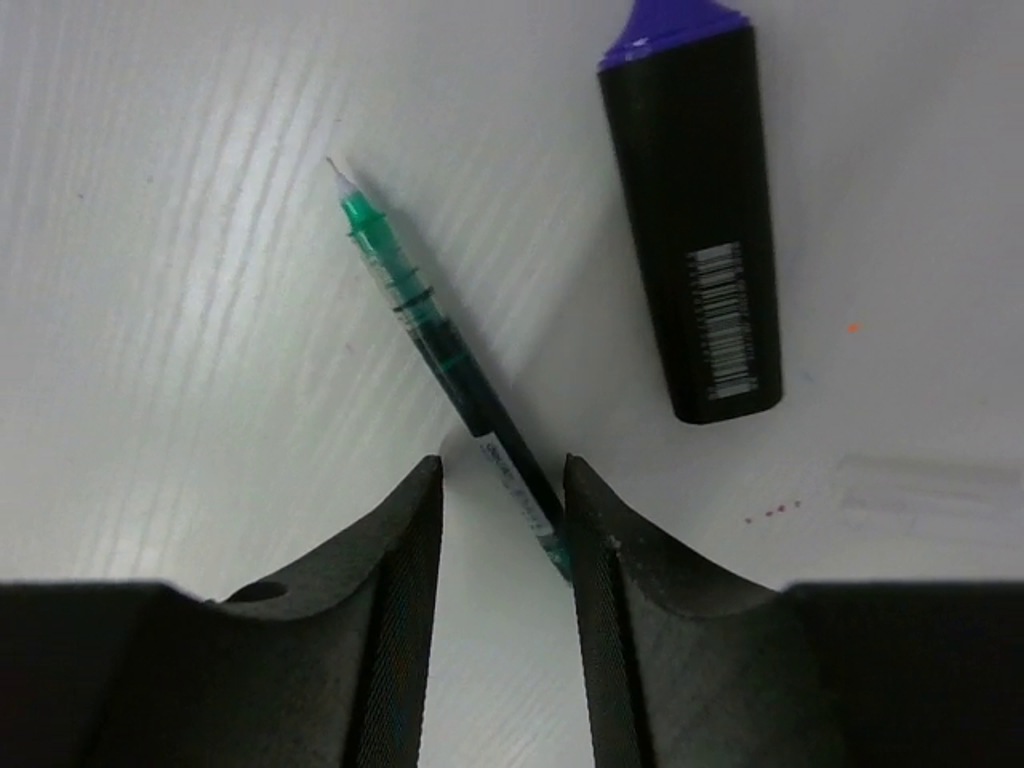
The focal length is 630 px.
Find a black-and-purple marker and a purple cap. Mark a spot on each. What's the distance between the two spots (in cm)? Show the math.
Black-and-purple marker: pixel (680, 88), depth: about 10.6 cm
Purple cap: pixel (660, 24), depth: about 10.5 cm
Difference in the image plane: about 1.1 cm
Depth difference = 10.6 - 10.5 = 0.1 cm
Total distance = sqrt(difference in the image plane^2 + depth difference^2) = sqrt(1.1^2 + 0.1^2) = 1.1 cm
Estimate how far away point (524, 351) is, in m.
0.140
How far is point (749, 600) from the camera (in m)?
0.069
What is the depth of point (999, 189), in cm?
12.4
